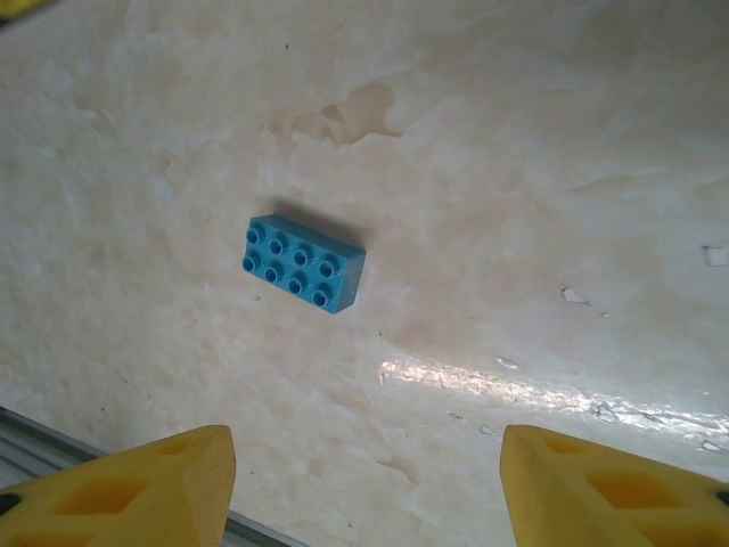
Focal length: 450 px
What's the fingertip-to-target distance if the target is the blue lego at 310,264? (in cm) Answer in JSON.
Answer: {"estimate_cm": 14.5}
